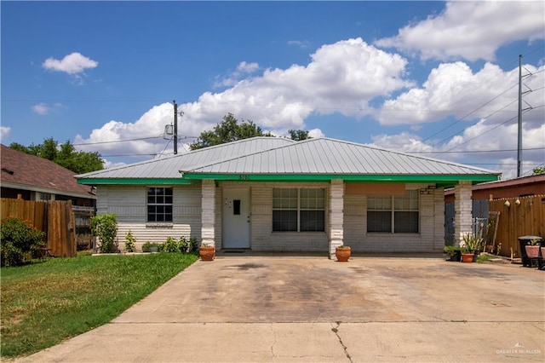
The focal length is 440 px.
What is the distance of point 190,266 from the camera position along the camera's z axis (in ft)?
42.2

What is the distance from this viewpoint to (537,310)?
24.8ft

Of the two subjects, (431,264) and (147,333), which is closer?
(147,333)

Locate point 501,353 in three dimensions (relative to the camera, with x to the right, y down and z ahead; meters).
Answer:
(2.80, 2.10, 5.44)

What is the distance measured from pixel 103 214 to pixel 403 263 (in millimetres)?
10773

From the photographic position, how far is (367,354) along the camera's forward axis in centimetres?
539

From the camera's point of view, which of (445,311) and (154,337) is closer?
(154,337)

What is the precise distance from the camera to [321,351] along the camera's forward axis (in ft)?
17.9

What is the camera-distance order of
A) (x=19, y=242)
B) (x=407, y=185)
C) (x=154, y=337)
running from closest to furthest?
(x=154, y=337), (x=19, y=242), (x=407, y=185)

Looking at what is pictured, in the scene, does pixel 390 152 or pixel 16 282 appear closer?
pixel 16 282

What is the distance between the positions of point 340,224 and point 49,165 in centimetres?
1998

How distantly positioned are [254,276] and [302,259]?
366 centimetres

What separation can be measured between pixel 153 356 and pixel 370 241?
12287 millimetres

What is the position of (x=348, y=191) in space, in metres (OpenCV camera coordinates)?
(2.64, 0.34, 15.36)

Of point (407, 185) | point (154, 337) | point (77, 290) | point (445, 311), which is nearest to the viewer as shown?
point (154, 337)

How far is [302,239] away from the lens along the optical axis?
16.4m

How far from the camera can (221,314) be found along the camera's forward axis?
729 centimetres

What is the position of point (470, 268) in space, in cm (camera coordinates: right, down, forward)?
(568, 251, 1274)

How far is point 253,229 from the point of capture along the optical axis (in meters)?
16.5

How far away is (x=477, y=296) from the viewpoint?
8.78 m

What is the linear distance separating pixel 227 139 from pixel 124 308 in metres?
38.9

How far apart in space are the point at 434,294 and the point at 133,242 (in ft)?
37.0

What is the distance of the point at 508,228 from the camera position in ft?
51.4
